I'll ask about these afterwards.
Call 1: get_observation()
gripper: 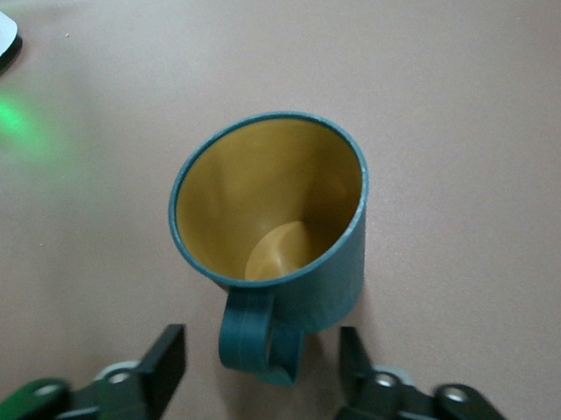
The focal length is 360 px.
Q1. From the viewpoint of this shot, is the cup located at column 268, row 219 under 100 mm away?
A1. no

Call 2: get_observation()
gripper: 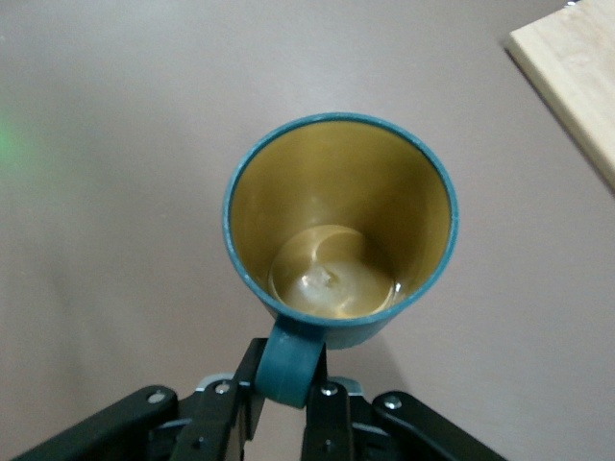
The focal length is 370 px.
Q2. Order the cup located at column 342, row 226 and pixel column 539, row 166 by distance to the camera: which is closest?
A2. the cup located at column 342, row 226

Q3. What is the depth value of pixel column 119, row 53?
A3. 421 mm

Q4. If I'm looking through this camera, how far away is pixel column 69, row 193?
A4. 377 mm

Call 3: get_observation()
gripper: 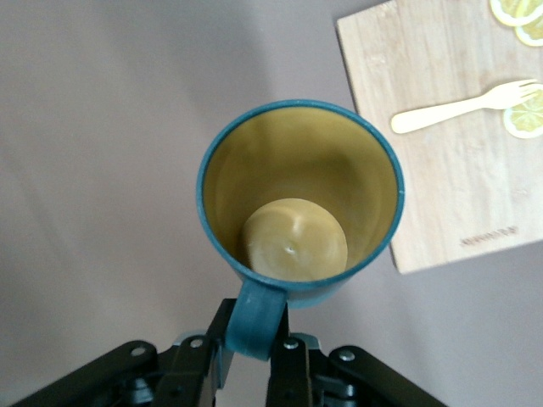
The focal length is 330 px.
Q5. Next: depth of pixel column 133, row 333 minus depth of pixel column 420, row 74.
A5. 154 mm

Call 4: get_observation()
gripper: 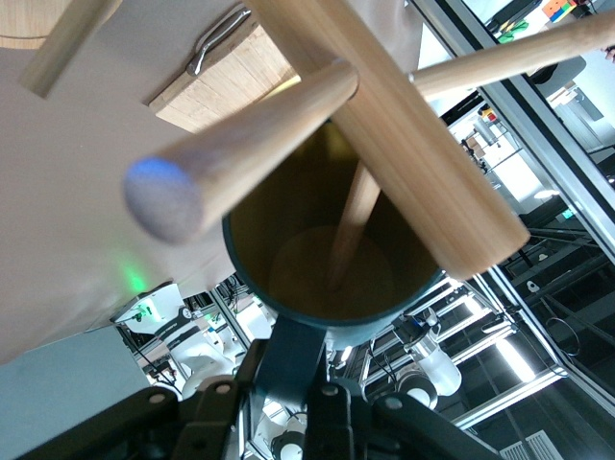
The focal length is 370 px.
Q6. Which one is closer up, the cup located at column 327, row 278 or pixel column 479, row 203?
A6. pixel column 479, row 203

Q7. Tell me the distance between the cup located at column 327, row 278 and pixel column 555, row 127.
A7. 462 mm

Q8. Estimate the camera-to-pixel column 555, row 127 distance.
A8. 474 mm

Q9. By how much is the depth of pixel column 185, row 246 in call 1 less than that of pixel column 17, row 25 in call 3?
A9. 258 mm

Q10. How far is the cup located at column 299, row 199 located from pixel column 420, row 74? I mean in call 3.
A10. 259 mm

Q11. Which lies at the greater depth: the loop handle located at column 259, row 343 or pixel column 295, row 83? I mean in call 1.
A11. pixel column 295, row 83

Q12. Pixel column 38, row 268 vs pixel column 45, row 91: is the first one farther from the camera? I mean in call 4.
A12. yes

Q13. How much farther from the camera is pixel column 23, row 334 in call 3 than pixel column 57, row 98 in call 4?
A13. 206 mm

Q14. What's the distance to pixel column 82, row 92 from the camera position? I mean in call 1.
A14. 378 mm

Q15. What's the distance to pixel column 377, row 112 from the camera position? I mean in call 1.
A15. 281 mm

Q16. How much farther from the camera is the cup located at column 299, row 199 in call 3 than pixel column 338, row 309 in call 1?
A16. 36 mm

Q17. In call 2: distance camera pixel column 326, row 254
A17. 192 mm

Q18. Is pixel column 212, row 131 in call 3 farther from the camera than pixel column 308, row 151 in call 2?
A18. yes

